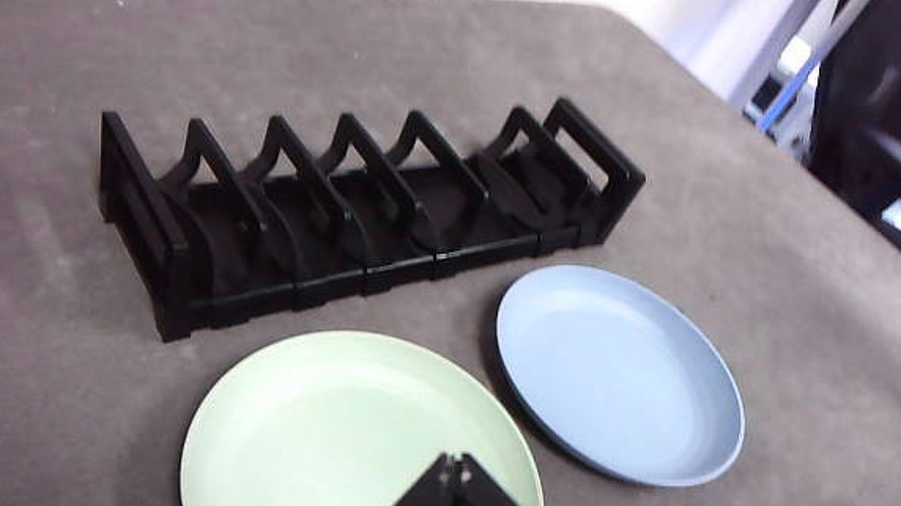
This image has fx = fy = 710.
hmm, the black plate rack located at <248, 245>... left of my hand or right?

left

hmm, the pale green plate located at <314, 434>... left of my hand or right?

left

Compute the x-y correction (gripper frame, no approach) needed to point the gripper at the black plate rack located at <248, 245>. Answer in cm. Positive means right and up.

[-12.3, -2.8]

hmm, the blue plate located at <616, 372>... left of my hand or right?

right

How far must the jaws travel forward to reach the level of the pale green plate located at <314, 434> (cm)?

25.6

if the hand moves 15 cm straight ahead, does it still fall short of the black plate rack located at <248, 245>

Yes

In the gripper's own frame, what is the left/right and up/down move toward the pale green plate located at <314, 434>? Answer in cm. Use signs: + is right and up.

[-8.2, -13.0]

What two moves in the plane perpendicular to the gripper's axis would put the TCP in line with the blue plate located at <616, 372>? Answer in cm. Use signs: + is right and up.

[12.4, -14.8]

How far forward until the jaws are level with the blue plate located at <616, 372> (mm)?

387

